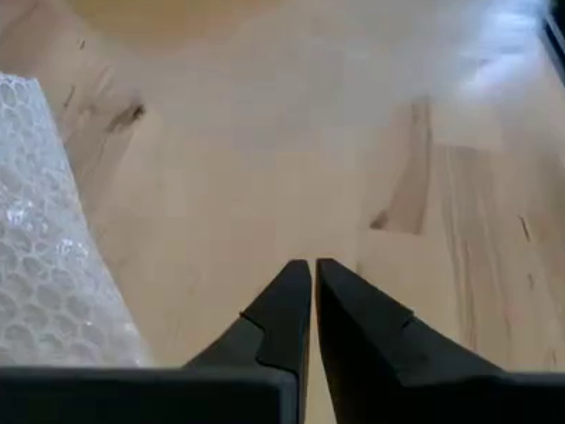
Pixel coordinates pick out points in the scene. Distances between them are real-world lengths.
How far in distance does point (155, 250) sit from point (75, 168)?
7.5 cm

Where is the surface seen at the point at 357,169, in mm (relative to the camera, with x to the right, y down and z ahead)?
(41, -24, 259)

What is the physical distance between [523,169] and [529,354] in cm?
11.8

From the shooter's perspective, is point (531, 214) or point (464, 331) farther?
point (531, 214)

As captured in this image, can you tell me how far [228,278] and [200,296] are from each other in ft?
0.050

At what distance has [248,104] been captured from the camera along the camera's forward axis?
29.3 cm

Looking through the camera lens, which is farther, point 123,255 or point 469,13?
point 469,13

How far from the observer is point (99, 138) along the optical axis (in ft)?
0.855

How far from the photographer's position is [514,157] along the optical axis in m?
0.274

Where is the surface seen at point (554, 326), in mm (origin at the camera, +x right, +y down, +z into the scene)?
(117, 49, 202)

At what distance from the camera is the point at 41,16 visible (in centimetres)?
35.2

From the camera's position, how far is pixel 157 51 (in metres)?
0.329

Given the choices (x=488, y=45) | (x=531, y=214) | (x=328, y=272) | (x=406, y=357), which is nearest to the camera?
(x=406, y=357)

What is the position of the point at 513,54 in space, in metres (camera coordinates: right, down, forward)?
(0.176, -0.121, 0.355)

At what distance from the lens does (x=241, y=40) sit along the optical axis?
348 mm

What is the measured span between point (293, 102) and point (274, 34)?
3.52 inches

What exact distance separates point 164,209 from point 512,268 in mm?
171

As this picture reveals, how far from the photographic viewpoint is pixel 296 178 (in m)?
0.251

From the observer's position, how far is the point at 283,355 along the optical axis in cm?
6.2

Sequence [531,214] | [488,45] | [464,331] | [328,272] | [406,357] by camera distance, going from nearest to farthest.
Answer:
[406,357] → [328,272] → [464,331] → [531,214] → [488,45]

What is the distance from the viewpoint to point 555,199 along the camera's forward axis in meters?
0.253

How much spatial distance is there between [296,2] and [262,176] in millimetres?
220

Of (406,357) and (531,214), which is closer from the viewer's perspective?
(406,357)
